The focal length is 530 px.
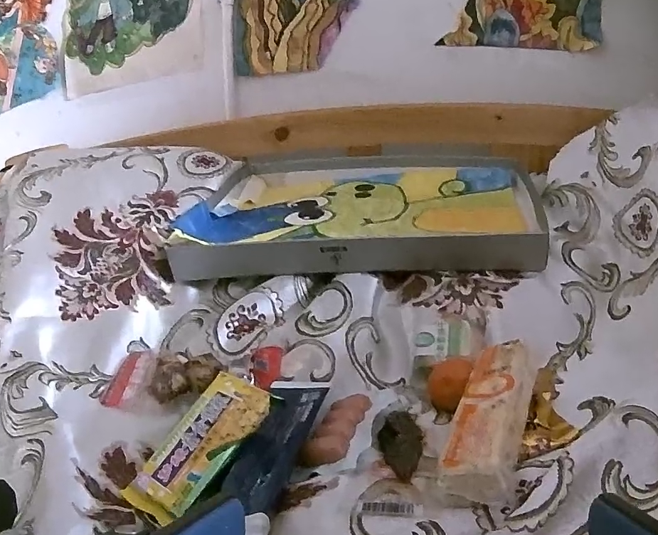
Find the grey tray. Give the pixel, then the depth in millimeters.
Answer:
[361,254], 454 millimeters

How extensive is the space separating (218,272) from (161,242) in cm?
8.3

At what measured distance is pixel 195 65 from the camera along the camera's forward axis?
0.763 meters

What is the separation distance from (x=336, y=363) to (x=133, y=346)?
0.186m

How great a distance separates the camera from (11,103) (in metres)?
0.830

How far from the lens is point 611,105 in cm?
67.1

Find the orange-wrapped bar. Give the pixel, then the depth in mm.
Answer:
(486, 425), 263 mm

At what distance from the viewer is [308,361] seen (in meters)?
0.392

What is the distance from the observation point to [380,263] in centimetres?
45.4

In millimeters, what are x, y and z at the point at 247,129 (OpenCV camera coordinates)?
(-115, -192, 712)

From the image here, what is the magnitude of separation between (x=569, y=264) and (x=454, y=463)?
258mm

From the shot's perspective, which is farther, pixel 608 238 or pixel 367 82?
pixel 367 82

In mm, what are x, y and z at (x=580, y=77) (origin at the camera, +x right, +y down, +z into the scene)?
(343, -289, 670)

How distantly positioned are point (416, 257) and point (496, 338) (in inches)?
3.94

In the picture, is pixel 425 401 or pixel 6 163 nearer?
pixel 425 401

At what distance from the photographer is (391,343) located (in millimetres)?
411

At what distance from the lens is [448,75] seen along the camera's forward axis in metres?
0.709

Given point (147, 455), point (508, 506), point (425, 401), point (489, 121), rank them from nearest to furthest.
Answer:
1. point (508, 506)
2. point (147, 455)
3. point (425, 401)
4. point (489, 121)

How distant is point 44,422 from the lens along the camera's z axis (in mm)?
311
